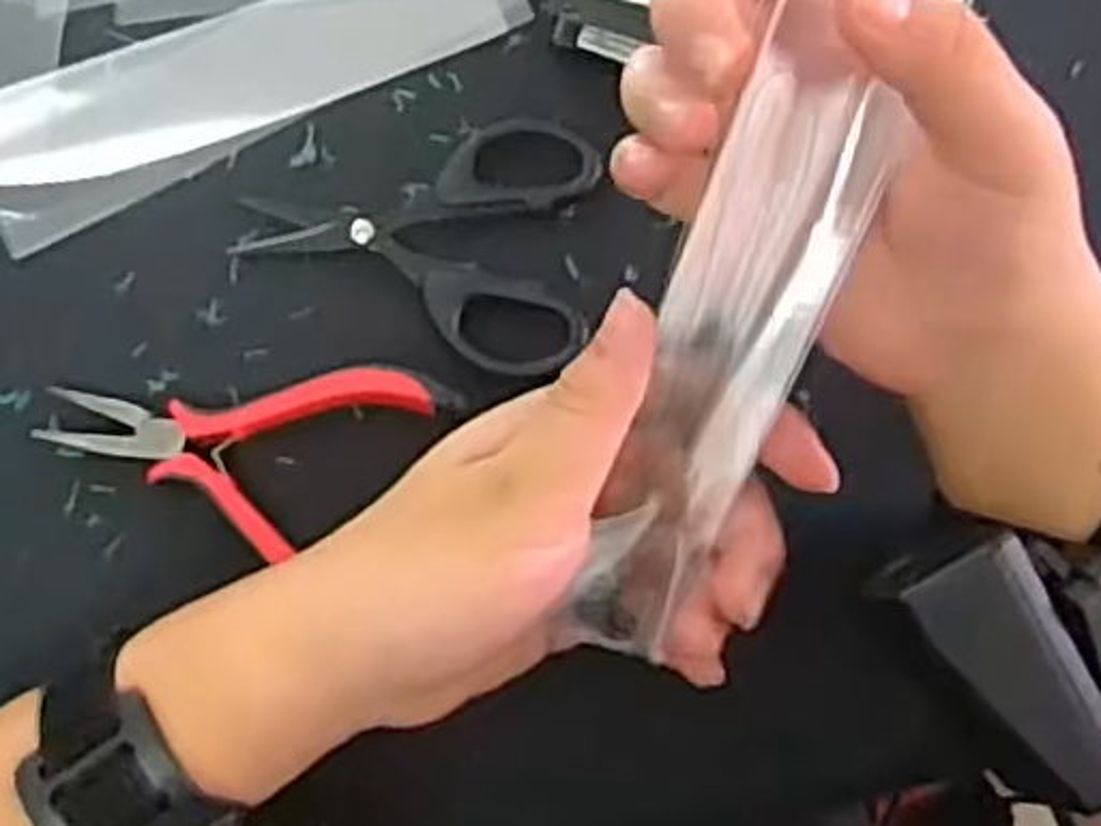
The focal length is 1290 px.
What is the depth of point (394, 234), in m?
0.395
